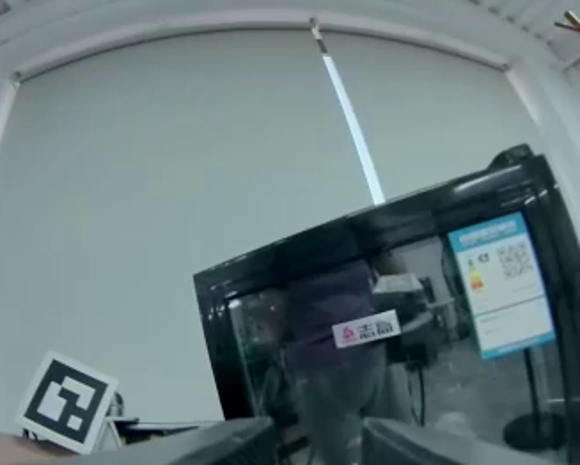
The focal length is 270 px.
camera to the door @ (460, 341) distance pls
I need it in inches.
7.0
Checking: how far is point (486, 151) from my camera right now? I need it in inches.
53.8
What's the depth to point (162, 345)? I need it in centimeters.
82.5
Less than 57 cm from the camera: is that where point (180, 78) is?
No.
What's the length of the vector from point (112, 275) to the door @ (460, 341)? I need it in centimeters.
104.8
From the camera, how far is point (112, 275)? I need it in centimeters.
87.8
